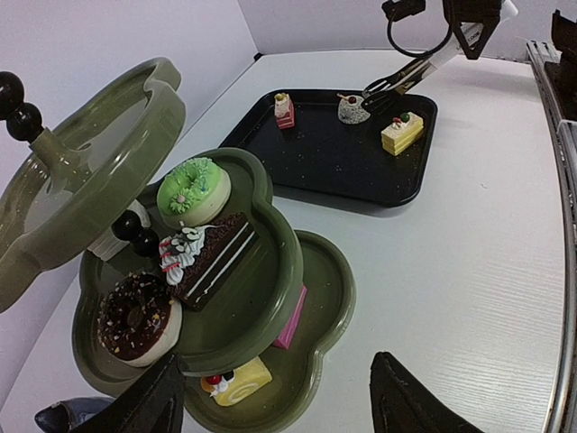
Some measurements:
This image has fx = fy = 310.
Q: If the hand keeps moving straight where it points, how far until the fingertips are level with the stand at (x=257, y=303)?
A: Approx. 8.6 centimeters.
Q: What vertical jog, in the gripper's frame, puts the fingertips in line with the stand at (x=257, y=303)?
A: Down by 4.7 centimeters.
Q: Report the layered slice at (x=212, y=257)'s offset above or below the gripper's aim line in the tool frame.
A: Down by 2.3 centimeters.
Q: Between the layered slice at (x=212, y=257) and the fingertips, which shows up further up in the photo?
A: The layered slice at (x=212, y=257).
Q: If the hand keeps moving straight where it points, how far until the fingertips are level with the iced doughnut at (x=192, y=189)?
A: Approx. 15.9 centimeters.
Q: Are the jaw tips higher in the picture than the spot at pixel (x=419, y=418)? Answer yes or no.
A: Yes.
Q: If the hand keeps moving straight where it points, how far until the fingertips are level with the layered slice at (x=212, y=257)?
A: Approx. 10.2 centimeters.
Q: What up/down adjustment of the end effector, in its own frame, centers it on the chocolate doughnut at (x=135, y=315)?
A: Down by 5.5 centimeters.
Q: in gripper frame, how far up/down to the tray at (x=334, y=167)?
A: Down by 4.2 centimeters.
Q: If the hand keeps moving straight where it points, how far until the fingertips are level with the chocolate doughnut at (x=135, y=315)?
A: Approx. 7.6 centimeters.
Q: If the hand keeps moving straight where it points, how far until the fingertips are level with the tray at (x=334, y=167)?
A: Approx. 36.4 centimeters.
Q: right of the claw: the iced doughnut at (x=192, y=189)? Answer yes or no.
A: no
